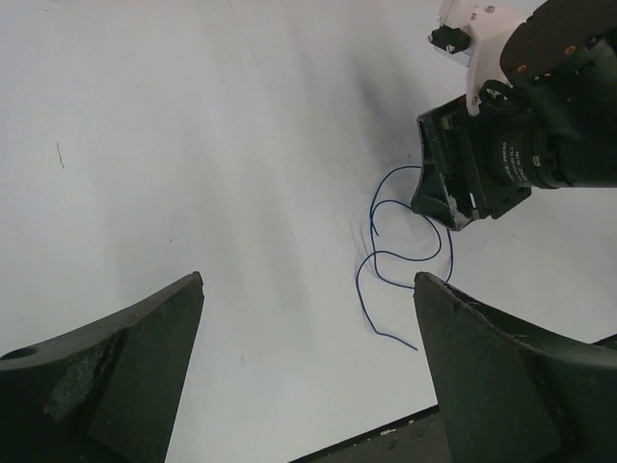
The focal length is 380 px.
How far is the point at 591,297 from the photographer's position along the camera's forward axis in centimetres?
41.9

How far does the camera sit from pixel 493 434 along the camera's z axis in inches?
3.38

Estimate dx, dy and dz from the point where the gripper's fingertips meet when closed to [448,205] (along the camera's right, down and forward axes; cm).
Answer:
(11.4, -4.1, 15.8)

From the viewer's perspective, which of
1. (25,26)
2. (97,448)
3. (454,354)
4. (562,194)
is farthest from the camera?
(562,194)

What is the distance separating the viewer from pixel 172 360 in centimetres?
11.5

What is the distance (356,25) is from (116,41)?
0.25m

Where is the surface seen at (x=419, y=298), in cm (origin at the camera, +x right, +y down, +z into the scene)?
(4.1, 2.4, 14.2)

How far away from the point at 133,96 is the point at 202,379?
0.27 meters

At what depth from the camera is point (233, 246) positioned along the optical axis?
351 millimetres

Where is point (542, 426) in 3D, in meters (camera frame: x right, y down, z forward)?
(0.042, 0.035, 0.068)

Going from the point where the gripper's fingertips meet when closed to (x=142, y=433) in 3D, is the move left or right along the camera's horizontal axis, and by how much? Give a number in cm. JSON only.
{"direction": "left", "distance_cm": 4.2}

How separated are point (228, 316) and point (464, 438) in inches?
10.39

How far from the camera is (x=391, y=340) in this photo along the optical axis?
0.36 metres

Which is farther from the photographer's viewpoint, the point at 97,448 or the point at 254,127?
the point at 254,127

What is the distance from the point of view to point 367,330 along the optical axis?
0.36 meters

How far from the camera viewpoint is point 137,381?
0.306 ft

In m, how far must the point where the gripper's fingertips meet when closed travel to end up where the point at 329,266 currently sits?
0.22

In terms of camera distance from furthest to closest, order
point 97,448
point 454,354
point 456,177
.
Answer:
point 456,177 → point 454,354 → point 97,448

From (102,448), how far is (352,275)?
0.990 feet

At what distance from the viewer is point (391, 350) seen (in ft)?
1.19

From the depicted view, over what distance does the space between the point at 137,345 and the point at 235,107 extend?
1.061 feet

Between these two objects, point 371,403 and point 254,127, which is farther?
point 254,127

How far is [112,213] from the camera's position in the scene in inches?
13.17

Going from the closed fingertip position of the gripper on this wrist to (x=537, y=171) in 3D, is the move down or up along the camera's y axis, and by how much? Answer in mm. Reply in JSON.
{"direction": "up", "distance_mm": 60}

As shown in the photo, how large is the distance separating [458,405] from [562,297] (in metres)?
0.39

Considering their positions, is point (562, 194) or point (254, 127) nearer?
point (254, 127)

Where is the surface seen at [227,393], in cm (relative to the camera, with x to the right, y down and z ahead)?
(-7.4, 13.8, 32.8)
